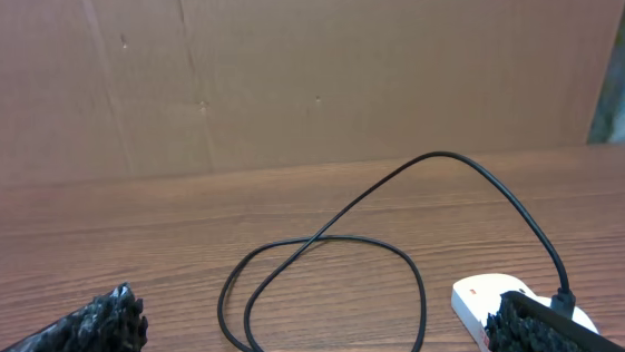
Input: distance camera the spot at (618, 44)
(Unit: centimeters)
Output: about 55.5 cm
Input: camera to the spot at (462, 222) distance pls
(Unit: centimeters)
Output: about 43.8 cm
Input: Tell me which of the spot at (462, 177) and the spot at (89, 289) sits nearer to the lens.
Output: the spot at (89, 289)
